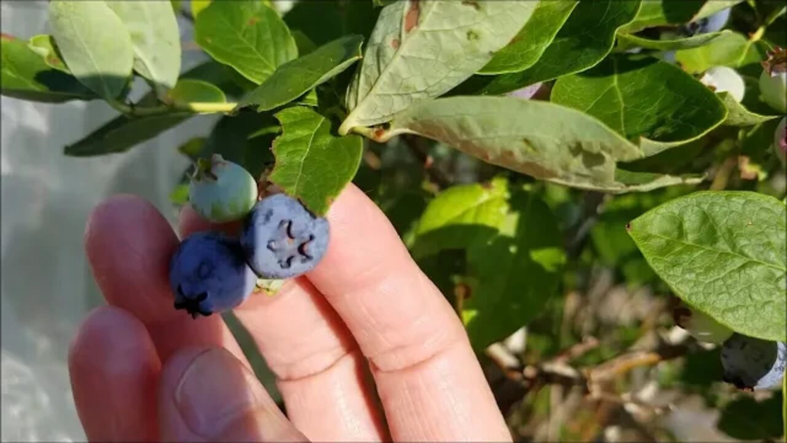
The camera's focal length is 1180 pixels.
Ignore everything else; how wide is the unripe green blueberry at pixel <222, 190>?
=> 12 millimetres
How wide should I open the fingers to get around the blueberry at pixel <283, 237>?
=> 15 millimetres
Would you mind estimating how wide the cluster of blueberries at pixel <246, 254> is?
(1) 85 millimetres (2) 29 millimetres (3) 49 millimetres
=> 2
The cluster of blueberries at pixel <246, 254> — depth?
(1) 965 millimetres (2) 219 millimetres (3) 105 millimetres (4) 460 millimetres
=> 2
